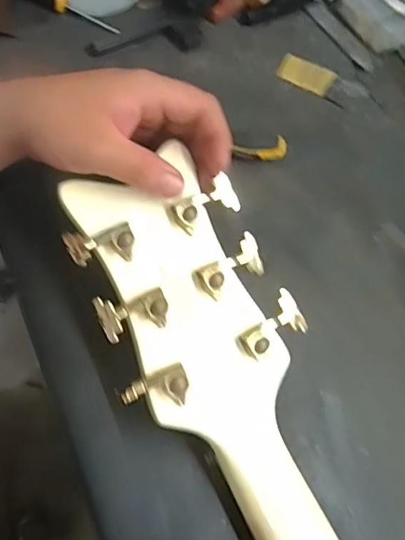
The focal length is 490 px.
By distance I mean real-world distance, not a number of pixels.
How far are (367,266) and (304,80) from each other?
195 mm

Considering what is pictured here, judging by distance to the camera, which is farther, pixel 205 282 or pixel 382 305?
pixel 382 305

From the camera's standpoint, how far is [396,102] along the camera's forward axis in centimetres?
50.4

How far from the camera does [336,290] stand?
0.416 metres

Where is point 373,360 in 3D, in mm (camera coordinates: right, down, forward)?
(120, 62, 404)

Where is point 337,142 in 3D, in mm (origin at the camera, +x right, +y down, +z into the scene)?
(119, -120, 468)

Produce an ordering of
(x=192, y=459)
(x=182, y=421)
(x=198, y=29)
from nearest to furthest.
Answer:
(x=182, y=421), (x=192, y=459), (x=198, y=29)

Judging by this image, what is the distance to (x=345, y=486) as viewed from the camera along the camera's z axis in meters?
0.359

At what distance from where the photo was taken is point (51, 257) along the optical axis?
1.707 ft

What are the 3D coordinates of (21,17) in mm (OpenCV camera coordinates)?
(-178, -251, 434)

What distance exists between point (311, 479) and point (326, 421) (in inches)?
1.64

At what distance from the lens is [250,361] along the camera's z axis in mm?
329

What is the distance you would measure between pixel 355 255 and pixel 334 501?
0.595ft

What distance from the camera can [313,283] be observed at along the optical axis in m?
0.411

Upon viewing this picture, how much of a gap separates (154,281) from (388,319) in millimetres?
201

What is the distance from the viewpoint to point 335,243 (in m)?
0.431

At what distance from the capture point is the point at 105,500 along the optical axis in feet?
1.109

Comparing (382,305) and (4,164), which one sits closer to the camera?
(4,164)

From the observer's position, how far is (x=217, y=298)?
0.328 metres

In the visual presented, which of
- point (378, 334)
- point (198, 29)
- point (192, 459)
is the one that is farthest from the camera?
point (198, 29)

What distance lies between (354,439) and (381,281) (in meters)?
0.125

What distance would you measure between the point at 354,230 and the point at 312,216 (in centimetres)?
3.6
